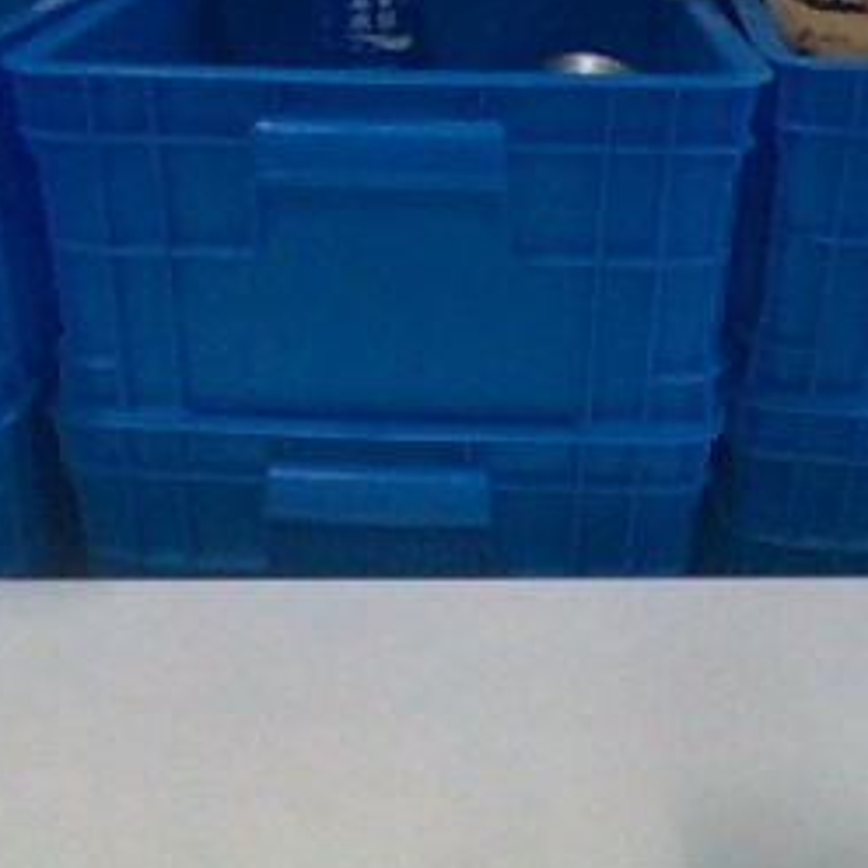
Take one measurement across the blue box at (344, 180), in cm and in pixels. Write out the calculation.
Actual size ≈ 28.6 cm
Opposite edges: (44, 174), (734, 188)
Size in pixels = √((734 - 44)² + (188 - 174)²) = 690 px
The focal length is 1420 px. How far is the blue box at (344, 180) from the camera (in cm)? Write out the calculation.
Depth = focal length · actual size / size in pixels = 1420 · 28.6 / 690 = 58.9 cm
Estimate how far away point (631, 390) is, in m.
0.63
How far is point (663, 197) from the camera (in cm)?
58.6
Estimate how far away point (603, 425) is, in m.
0.64
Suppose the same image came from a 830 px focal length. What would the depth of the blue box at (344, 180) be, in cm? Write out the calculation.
Depth = focal length · actual size / size in pixels = 830 · 28.6 / 690 = 34.4 cm
